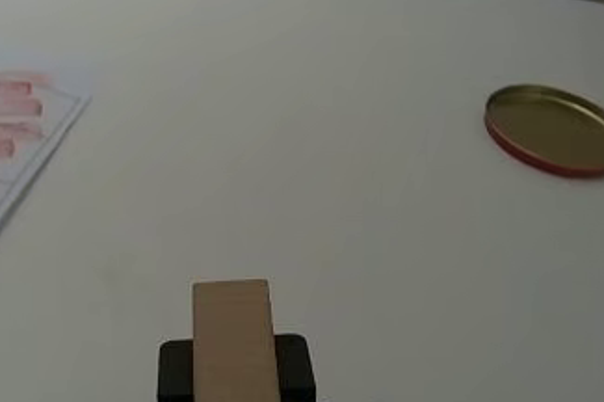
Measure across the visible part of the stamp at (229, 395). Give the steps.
Physical size ≈ 1.8 cm
Edges: (194, 398), (281, 393)
Apparent size = √((281 − 194)² + (398 − 393)²) = 87 px
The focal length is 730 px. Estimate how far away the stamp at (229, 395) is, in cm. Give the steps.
Distance from the camera = focal length × physical size / apparent size = 730 × 1.8 / 87 = 15.1 cm
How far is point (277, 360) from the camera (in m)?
0.162
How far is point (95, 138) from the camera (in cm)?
30.5
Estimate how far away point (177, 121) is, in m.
0.319
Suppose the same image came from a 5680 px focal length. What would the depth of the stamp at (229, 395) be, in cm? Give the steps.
Distance from the camera = focal length × physical size / apparent size = 5680 × 1.8 / 87 = 117.5 cm
